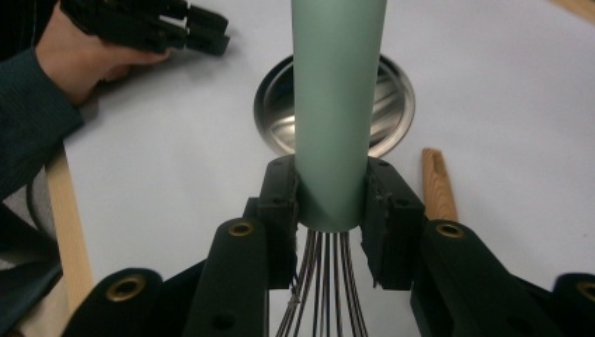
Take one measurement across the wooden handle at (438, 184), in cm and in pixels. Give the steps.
Actual size ≈ 1.8 cm
Edge pixels: (423, 187), (450, 183)
Size in pixels = √((450 − 423)² + (187 − 183)²) = 27 px
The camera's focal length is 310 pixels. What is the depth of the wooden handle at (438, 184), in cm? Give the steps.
Distance = focal length × actual size / size in pixels = 310 × 1.8 / 27 = 20.7 cm
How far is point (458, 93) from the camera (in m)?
0.273
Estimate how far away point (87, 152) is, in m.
0.295
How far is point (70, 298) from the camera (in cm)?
23.4
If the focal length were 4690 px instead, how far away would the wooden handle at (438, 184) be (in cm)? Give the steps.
Distance = focal length × actual size / size in pixels = 4690 × 1.8 / 27 = 312.7 cm
